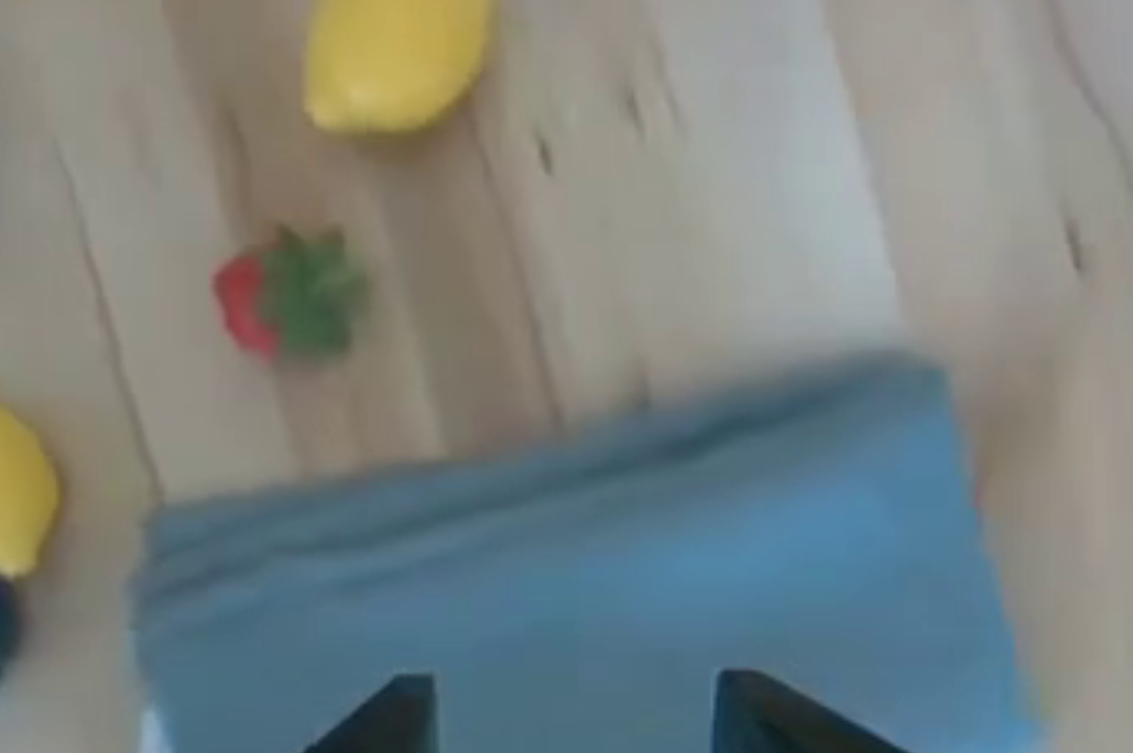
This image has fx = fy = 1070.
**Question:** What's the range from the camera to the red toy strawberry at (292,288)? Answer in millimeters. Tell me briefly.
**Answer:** 288 mm or so.

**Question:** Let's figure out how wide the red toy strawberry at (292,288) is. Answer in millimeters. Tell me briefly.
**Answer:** Probably around 42 mm.

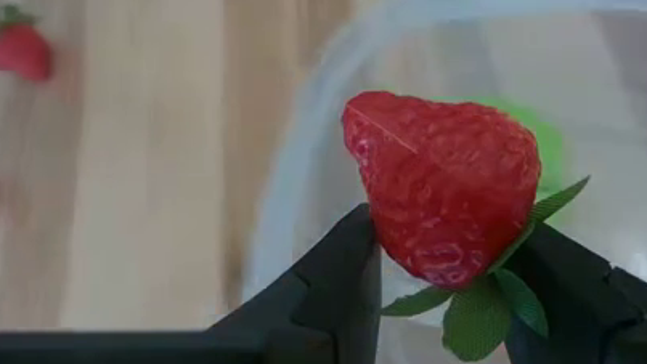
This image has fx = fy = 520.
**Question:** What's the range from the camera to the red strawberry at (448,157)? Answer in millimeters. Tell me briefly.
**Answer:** 86 mm or so.

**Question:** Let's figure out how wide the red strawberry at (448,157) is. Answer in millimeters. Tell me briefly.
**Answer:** Probably around 29 mm.

